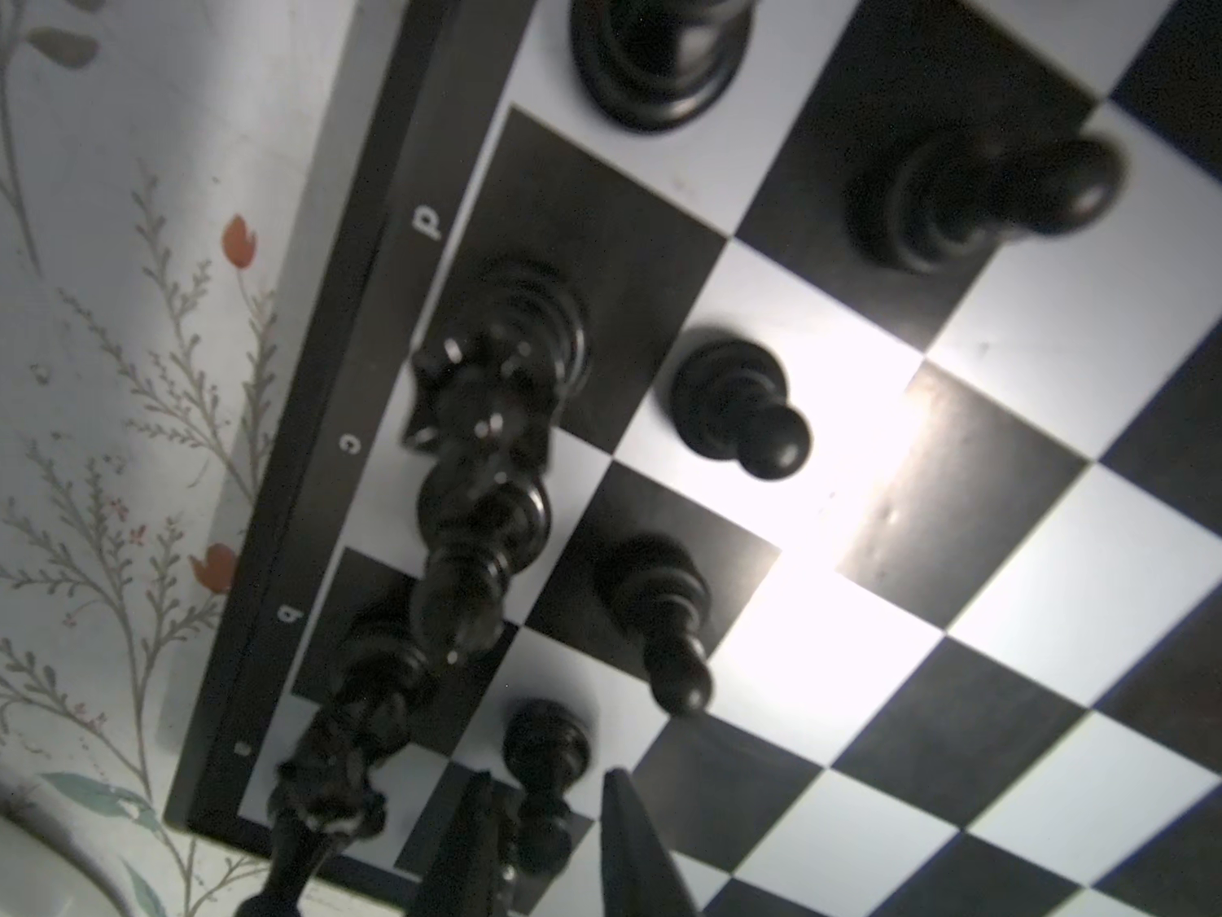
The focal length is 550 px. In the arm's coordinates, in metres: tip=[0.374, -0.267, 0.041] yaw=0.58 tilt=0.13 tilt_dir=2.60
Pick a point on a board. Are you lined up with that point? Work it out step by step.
Board: pixel (998, 768)
Where the gripper would land: (541, 794)
Error right in the image: about 0.085 m
Error up in the image: about 0.000 m
Image right, in the arm's axes = (cos(yaw), sin(yaw)) = (cos(0.58), sin(0.58)) = (0.836, 0.548)
Image up, in the arm's axes = (-sin(yaw), cos(yaw)) = (-0.548, 0.836)
Move = error right * image right + error up * image up = 0.085 * (0.836, 0.548) + 0.000 * (-0.548, 0.836) = (0.071, 0.047) m
New position = tip + move = (0.374, -0.267) + (0.071, 0.047) = (0.445, -0.220) m
Length of the move = sqrt(0.071^2 + 0.047^2) = 0.085 m
Lined up (within 0.02 m)? 0.085 >= 0.02, so no
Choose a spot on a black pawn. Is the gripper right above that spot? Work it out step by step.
Black pawn: pixel (721, 419)
Where the gripper would land: (541, 794)
Error right in the image: about 0.023 m
Error up in the image: about 0.065 m
Image right, in the arm's axes = (cos(yaw), sin(yaw)) = (cos(0.58), sin(0.58)) = (0.836, 0.548)
Image up, in the arm's axes = (-sin(yaw), cos(yaw)) = (-0.548, 0.836)
Move = error right * image right + error up * image up = 0.023 * (0.836, 0.548) + 0.065 * (-0.548, 0.836) = (-0.016, 0.067) m
New position = tip + move = (0.374, -0.267) + (-0.016, 0.067) = (0.358, -0.200) m
Length of the move = sqrt((-0.016)^2 + 0.067^2) = 0.069 m
Lined up (within 0.02 m)? 0.069 >= 0.02, so no
